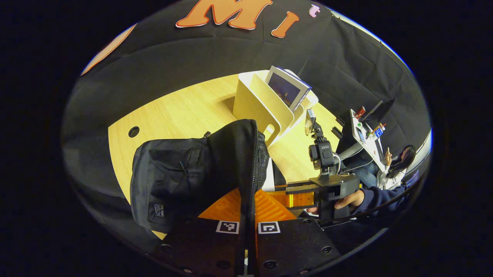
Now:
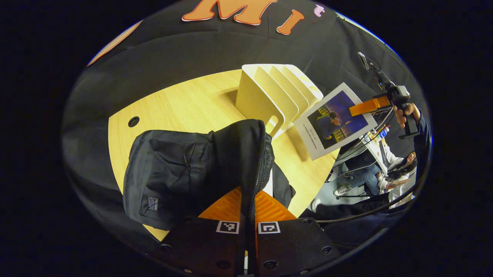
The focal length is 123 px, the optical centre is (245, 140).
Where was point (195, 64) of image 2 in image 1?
[191, 71]
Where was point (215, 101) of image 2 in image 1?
[212, 109]
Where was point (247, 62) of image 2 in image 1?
[243, 67]
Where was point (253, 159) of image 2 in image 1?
moved
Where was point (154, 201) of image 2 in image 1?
[160, 208]
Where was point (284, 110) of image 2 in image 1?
[280, 119]
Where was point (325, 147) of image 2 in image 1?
moved
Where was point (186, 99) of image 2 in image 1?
[185, 108]
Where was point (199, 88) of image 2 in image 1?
[196, 96]
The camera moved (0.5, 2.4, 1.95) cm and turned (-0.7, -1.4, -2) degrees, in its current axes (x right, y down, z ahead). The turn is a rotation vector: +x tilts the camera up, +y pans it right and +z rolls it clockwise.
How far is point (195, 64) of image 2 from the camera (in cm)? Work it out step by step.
In image 1: (191, 71)
Lens distortion: too large to triangulate
Depth by eye ≈ 43.8 cm
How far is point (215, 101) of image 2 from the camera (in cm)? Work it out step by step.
In image 1: (212, 109)
Lens distortion: too large to triangulate
Depth by eye ≈ 48.4 cm
